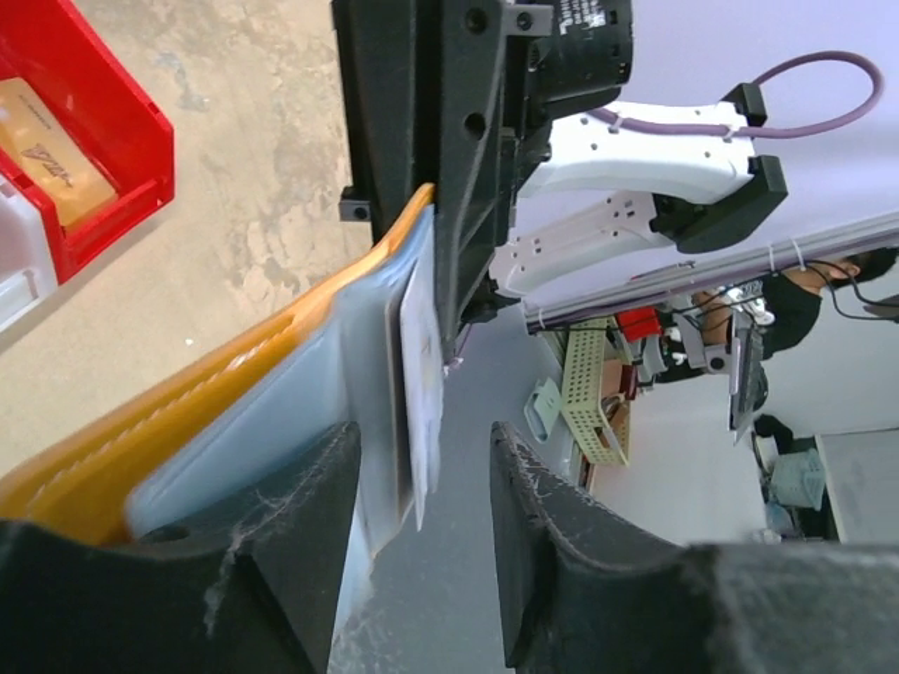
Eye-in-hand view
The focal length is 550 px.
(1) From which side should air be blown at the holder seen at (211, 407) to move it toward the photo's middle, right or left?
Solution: Left
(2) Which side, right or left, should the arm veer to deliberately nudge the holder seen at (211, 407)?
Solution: Left
